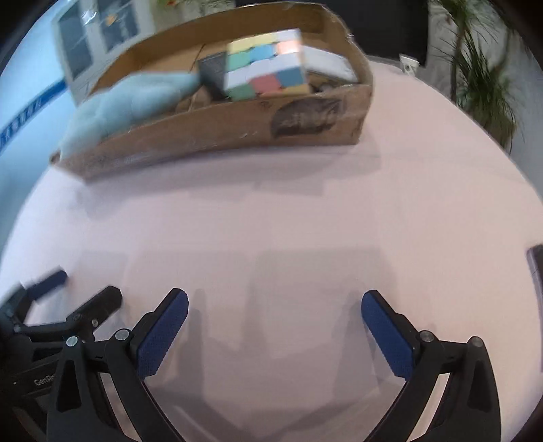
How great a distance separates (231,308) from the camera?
0.449 feet

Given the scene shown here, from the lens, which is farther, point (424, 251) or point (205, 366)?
point (424, 251)

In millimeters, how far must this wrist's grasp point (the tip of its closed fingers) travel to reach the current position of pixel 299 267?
29

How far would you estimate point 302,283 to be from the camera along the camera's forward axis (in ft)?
0.469

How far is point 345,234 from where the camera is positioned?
0.161 metres

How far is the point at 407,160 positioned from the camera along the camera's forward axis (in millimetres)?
210

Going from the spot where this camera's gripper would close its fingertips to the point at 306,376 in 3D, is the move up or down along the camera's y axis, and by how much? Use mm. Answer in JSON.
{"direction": "down", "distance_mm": 56}

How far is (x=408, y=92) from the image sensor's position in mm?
379

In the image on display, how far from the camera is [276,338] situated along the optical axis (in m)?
0.123

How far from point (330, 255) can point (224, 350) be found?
0.102 m

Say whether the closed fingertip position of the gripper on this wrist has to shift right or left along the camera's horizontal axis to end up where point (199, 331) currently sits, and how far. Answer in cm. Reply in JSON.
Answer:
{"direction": "left", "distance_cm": 5.3}

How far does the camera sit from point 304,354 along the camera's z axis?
0.377 feet

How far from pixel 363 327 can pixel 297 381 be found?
0.056 metres

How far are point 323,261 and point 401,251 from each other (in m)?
0.068

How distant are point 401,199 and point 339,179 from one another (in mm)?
66

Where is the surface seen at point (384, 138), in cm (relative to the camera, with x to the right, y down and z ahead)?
(15.3, -12.4, 23.9)

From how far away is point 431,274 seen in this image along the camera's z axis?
0.131 meters

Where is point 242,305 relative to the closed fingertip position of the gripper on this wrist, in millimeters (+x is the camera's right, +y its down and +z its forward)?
(-22, 16, 8)

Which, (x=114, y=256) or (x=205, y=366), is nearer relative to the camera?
(x=205, y=366)

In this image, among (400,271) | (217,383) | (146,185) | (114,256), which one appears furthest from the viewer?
(146,185)

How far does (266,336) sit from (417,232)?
0.497 ft

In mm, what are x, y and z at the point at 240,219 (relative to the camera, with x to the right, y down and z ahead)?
(-28, -9, 180)

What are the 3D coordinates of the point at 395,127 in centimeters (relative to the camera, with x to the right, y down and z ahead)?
(19.4, -16.0, 25.9)

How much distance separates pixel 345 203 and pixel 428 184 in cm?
11.6

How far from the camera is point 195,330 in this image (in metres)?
0.129

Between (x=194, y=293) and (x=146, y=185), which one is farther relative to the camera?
(x=146, y=185)

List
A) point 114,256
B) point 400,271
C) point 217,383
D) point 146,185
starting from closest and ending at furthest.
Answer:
point 217,383
point 400,271
point 114,256
point 146,185
